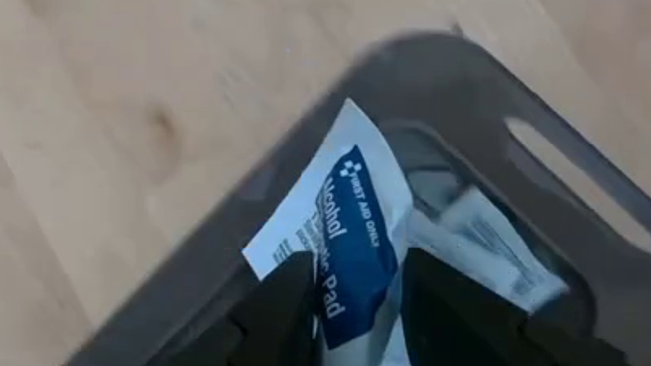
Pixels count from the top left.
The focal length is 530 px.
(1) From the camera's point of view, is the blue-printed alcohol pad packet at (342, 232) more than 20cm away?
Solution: No.
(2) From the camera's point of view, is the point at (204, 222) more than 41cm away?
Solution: No.
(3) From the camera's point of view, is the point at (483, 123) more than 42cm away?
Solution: No.
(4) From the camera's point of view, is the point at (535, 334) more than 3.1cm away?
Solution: Yes.
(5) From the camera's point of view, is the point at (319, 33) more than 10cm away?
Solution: Yes.
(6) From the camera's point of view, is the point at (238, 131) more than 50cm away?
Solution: No.
